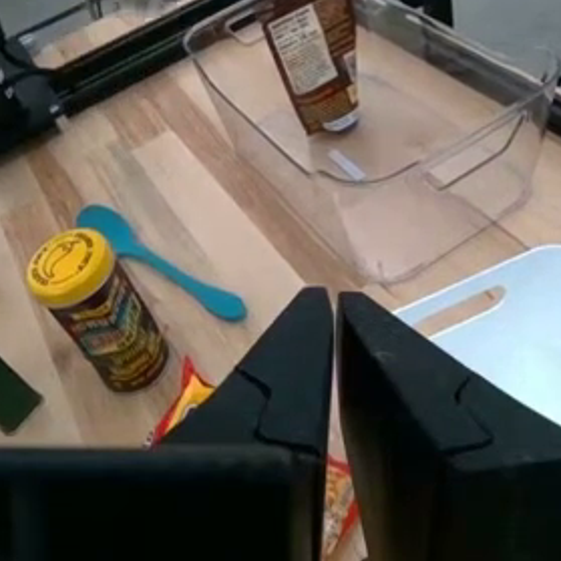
1. Tell me how far into the scene the jar at (x=79, y=282) sits, measured from the camera. In cm, please. A rough figure will do. Format: JSON
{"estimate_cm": 35}
2. Looking at the jar at (x=79, y=282), how wide is it? In cm, please. A rough figure will do. Format: JSON
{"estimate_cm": 4}
